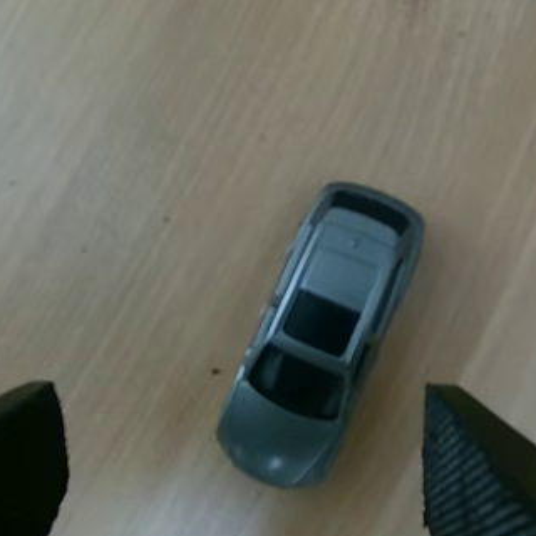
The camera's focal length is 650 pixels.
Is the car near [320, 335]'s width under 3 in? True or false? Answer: True
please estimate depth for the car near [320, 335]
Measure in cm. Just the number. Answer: 13.1
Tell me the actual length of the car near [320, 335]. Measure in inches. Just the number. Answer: 2.6
